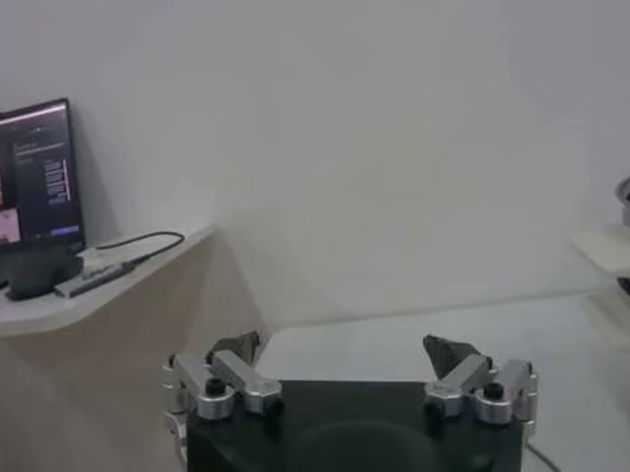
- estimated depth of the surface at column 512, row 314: 0.596 meters
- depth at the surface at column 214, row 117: 0.687 meters
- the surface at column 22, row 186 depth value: 0.745 meters
